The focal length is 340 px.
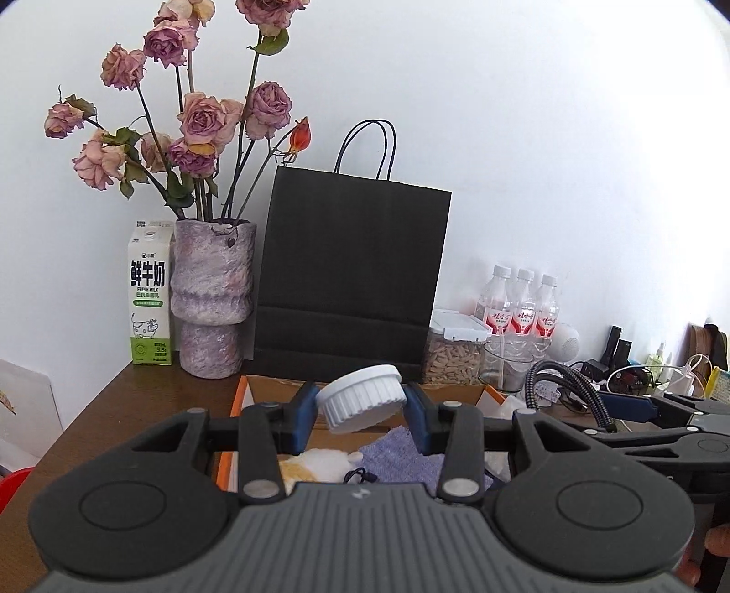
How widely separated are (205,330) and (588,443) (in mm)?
496

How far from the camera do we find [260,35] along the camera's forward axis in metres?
0.266

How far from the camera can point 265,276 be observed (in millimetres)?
463

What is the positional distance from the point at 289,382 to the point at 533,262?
0.525 m

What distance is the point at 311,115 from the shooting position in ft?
1.659

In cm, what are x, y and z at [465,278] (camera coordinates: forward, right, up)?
(61.8, 19.3, 5.1)

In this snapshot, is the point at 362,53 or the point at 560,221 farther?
the point at 560,221

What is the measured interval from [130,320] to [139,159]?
25.0 centimetres

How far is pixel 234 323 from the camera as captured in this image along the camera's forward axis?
47.4 centimetres

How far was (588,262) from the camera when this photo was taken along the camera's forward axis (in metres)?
0.647

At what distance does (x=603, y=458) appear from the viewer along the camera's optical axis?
58mm

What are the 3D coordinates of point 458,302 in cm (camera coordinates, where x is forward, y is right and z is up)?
(62.8, 18.2, 0.7)

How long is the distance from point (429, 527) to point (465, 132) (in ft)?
2.085

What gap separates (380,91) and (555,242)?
18.01 inches

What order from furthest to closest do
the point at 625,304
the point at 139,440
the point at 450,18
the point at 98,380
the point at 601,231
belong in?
the point at 625,304 → the point at 601,231 → the point at 98,380 → the point at 450,18 → the point at 139,440

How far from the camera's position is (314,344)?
0.495 m

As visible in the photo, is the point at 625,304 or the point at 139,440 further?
the point at 625,304

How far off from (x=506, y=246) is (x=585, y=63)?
53.5cm

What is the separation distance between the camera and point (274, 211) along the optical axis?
446 mm

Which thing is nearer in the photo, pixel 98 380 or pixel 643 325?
pixel 98 380

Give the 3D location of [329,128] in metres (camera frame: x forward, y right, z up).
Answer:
(0.516, -0.055, 0.297)

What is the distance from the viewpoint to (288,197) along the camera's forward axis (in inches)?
17.59

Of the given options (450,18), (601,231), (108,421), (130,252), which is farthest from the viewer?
(601,231)
